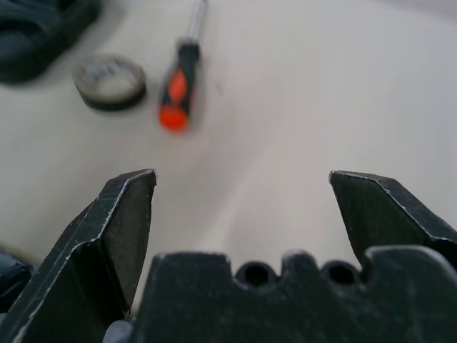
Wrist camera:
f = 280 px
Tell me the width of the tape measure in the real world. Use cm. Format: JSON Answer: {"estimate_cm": 5.2}
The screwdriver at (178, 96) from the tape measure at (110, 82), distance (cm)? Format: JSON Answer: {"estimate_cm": 5.4}
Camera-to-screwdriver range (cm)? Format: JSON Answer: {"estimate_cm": 21.9}
